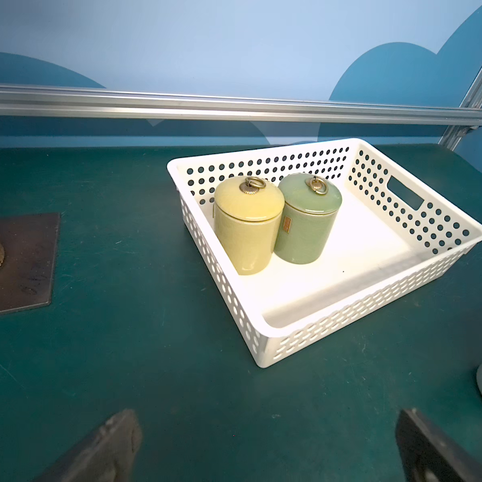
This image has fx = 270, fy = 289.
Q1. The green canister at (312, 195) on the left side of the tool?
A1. No.

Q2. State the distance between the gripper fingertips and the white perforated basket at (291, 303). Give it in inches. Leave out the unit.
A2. 8.7

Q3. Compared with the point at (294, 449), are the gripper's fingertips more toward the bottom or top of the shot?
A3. Top.

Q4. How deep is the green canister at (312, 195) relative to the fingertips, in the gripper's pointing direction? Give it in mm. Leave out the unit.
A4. 241

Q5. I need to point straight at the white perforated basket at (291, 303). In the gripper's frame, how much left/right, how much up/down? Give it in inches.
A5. 1.0 to the right and 3.8 down

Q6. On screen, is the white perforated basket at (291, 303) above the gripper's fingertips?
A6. Yes.

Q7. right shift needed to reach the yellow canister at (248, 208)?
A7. No.

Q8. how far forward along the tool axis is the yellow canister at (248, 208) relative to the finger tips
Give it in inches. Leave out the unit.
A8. 8.1

